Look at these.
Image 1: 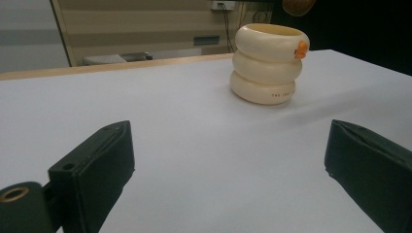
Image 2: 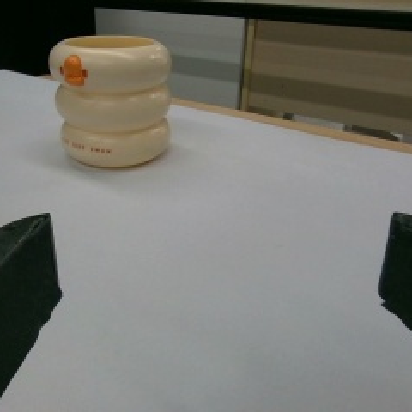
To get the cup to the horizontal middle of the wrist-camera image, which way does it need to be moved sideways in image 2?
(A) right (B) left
A
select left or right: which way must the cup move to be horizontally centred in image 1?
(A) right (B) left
B
